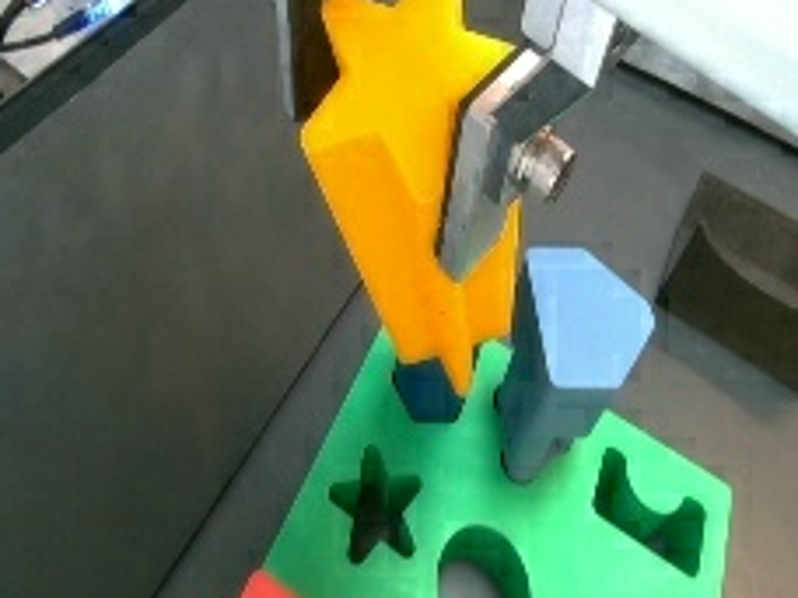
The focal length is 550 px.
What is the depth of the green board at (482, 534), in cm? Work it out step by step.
Actual size ≈ 25.1 cm
Edge pixels: (292, 517), (721, 556)
Size in pixels = √((721 − 292)² + (556 − 517)²) = 431 px
Distance = focal length × actual size / size in pixels = 550 × 25.1 / 431 = 32.0 cm
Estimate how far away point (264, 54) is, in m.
0.405
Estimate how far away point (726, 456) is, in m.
0.399
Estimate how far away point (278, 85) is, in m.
0.413
